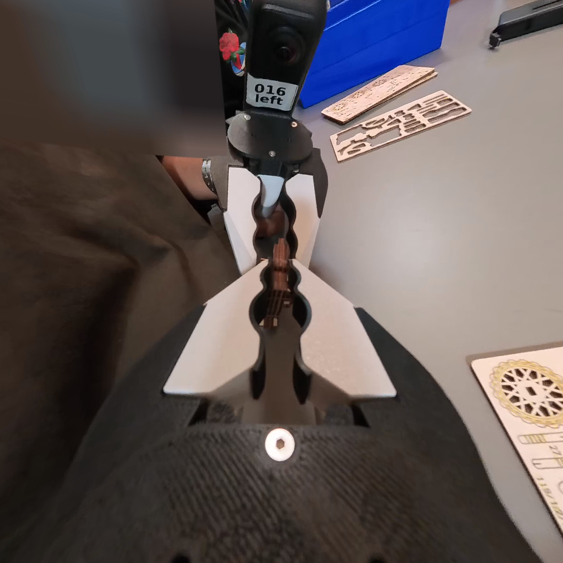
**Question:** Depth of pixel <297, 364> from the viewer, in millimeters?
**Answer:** Close to 74 mm.

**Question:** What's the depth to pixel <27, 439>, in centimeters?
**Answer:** 13.2 cm from the camera.

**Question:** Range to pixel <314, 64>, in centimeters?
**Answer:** 45.2 cm, roughly.

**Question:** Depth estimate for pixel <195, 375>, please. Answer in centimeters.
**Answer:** 6.8 cm, roughly.

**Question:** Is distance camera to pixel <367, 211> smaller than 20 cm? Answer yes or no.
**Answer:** no

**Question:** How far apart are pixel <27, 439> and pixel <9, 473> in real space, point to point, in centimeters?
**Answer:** Best guess: 1.5 cm.

